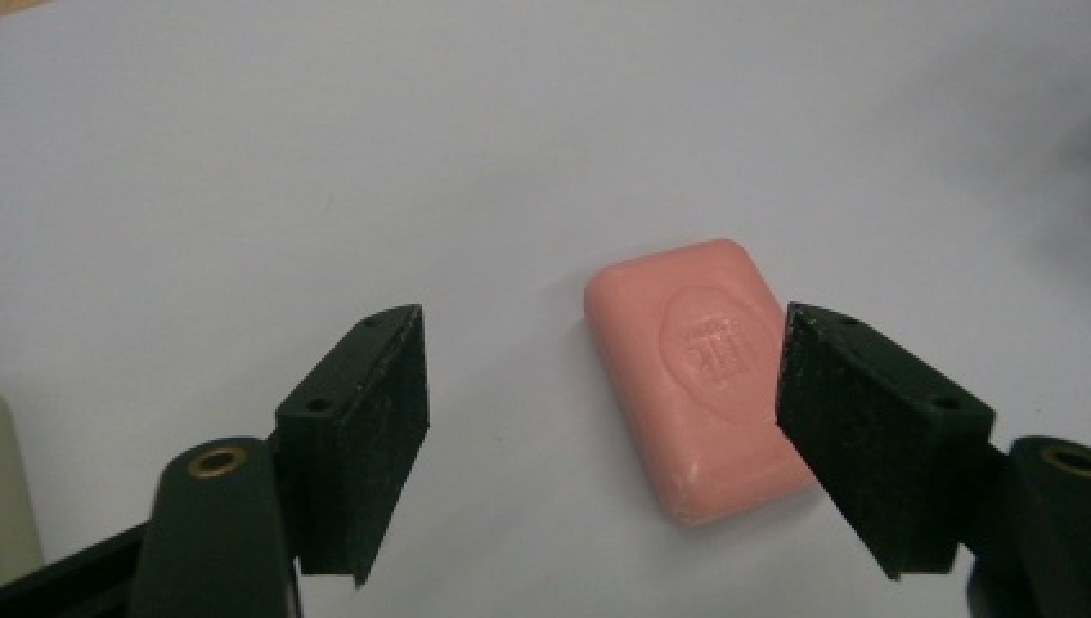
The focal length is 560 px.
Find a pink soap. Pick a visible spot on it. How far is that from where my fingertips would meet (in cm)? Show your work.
Where the fingertips would meet: pixel (593, 346), depth ≈ 11.4 cm
Pink soap: pixel (701, 374), depth ≈ 15.1 cm
Ahead = object depth − fingertip depth = 15.1 − 11.4 = 3.7 cm
Right of the fingertips ≈ 3.2 cm
Down from the fingertips ≈ 1.0 cm
Total distance = √(ahead² + right² + down²) = √(3.7² + 3.2² + 1.0²) = 5.0 cm
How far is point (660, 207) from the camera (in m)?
0.216
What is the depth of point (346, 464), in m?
0.068
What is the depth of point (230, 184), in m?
0.218
